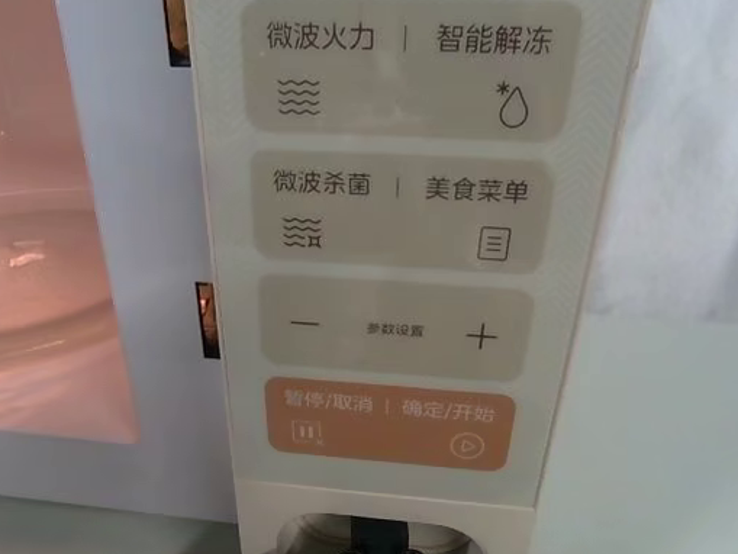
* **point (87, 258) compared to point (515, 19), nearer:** Point (515, 19)
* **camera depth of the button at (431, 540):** 16.3 centimetres
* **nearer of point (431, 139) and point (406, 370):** Point (431, 139)
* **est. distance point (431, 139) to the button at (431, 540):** 11.6 centimetres
